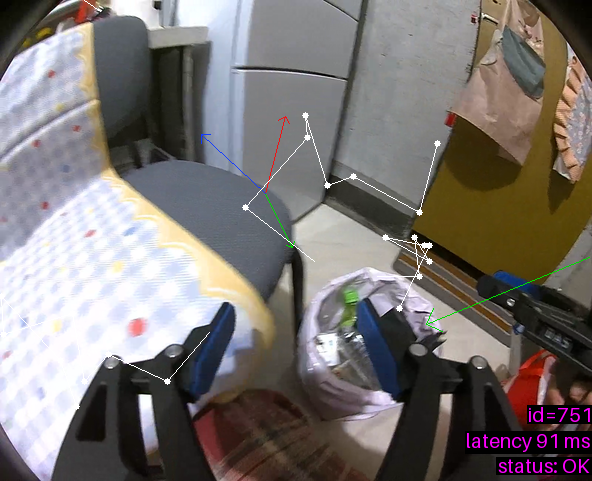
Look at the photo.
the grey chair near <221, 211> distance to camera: 23.3 centimetres
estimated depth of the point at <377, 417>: 46.2 centimetres
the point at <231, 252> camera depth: 19.5 centimetres
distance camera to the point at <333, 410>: 32.5 centimetres
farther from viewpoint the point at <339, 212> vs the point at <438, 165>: the point at <339, 212>
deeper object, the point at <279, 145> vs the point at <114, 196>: the point at <279, 145>
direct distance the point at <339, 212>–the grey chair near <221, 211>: 91.5 centimetres
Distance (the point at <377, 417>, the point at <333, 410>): 26.8 centimetres
